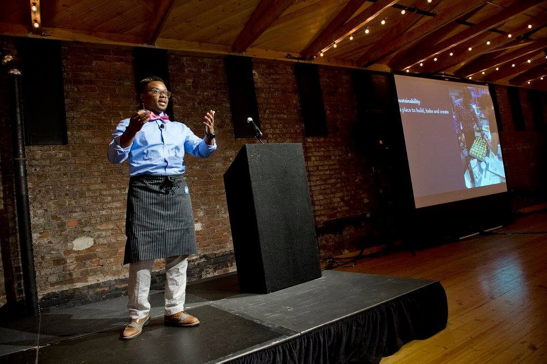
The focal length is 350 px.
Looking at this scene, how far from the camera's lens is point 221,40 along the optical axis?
15.6 feet

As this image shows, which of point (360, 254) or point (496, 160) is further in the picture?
point (496, 160)

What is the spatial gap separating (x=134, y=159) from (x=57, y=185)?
232 centimetres

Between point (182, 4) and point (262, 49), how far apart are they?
1.53m

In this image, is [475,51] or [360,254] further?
[475,51]

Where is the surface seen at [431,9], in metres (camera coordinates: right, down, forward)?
(2.29, -2.50, 5.01)

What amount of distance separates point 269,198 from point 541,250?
381 centimetres

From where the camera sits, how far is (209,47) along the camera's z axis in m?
4.74

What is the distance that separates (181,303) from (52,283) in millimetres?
2387

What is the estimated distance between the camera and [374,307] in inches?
76.4

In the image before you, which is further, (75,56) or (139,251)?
(75,56)

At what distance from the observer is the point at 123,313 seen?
256 centimetres

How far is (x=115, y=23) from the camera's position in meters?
4.00

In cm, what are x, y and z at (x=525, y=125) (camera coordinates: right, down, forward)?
(642, -144, 880)

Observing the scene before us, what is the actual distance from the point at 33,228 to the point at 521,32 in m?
7.58

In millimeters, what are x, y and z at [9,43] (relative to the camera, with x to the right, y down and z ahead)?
(-2846, -1489, 3727)

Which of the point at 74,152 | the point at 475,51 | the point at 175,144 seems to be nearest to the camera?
the point at 175,144

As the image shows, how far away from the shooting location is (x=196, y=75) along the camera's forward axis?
4.68 meters

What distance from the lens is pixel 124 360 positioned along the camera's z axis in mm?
1577

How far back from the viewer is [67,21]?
150 inches

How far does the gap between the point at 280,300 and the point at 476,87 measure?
6.68 meters

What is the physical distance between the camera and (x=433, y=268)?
404cm

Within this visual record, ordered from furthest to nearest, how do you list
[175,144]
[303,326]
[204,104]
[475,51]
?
[475,51], [204,104], [175,144], [303,326]
